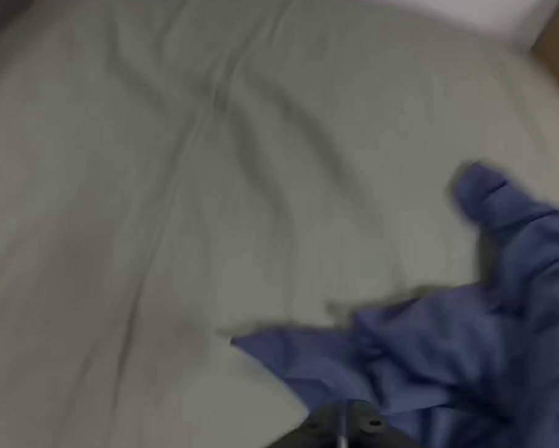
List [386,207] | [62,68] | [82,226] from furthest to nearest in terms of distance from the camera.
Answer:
1. [62,68]
2. [386,207]
3. [82,226]

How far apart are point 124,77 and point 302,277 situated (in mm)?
301

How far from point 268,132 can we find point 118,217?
156 millimetres

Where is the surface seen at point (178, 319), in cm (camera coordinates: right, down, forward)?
(-6.6, 5.9, 21.5)

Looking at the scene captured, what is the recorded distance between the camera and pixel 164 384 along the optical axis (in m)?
0.190

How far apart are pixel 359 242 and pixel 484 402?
0.153 metres

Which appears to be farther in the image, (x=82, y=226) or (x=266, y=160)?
(x=266, y=160)

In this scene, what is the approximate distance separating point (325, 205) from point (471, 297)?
13.9 centimetres

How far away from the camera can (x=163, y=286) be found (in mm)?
226

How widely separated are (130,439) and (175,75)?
0.348 metres

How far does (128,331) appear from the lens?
20.5 centimetres

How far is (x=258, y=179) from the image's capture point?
0.955 feet

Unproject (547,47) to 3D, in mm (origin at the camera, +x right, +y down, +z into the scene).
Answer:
(803, -592, 791)

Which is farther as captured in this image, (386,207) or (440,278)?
(386,207)

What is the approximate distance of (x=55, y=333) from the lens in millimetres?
196

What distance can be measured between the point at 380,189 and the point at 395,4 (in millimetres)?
598

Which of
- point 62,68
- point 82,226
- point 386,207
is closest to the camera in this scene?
point 82,226

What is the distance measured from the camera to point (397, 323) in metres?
0.213

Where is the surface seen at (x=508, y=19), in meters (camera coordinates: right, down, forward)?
(0.682, -0.680, 0.829)

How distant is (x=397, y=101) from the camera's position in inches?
15.72

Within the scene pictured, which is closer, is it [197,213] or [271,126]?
[197,213]

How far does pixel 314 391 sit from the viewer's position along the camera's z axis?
0.634 ft

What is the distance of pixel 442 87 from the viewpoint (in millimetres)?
451
